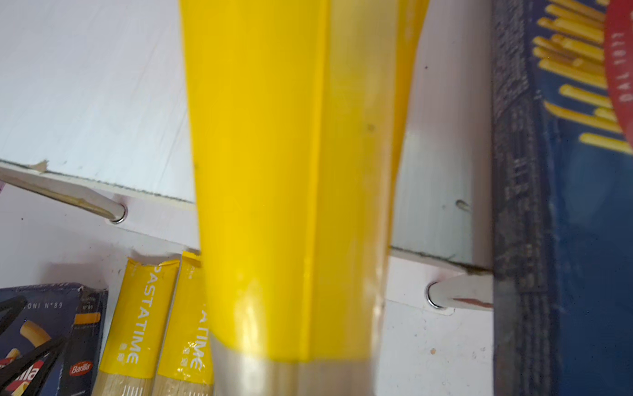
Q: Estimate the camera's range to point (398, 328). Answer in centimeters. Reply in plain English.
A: From the lens, point (398, 328) is about 44.9 cm away.
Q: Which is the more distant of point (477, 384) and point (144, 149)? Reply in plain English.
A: In this photo, of point (477, 384) and point (144, 149), the more distant one is point (477, 384).
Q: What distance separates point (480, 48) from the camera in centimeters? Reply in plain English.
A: Point (480, 48) lies at roughly 16.0 cm from the camera.
